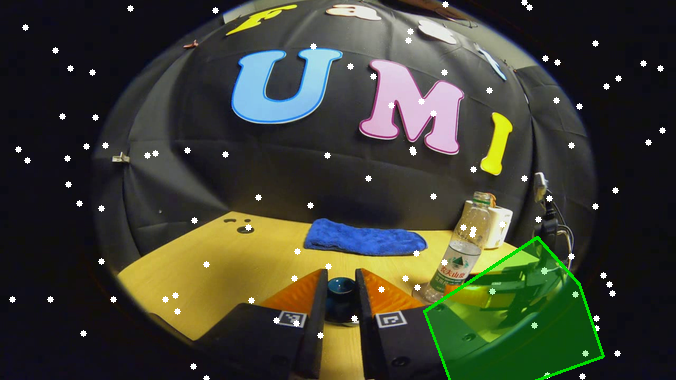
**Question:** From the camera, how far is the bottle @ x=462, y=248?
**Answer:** ~18.3 centimeters.

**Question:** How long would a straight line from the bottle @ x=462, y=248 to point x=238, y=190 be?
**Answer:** ~61.4 centimeters.

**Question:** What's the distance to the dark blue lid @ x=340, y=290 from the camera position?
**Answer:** ~11.2 centimeters.

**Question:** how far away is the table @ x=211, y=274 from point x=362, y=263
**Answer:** ~32.9 centimeters.

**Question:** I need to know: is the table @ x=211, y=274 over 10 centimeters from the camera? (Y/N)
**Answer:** Y.

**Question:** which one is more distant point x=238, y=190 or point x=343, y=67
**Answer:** Point x=238, y=190.

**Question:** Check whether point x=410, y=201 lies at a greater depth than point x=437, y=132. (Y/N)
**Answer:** Y.

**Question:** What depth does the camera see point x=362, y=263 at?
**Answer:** ~36.1 centimeters.

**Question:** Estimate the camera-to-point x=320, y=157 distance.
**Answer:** ~46.2 centimeters.

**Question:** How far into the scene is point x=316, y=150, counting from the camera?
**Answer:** ~45.4 centimeters.

